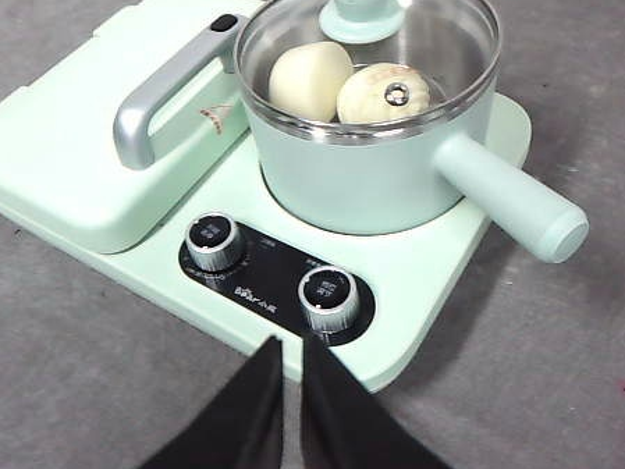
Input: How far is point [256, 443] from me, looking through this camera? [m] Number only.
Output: 0.086
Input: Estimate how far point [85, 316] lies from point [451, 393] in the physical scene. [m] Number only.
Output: 0.253
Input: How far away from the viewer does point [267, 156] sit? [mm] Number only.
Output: 378
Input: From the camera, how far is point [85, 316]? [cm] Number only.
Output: 44.3
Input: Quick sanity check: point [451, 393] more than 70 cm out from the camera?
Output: No
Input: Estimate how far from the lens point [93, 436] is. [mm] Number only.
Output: 388
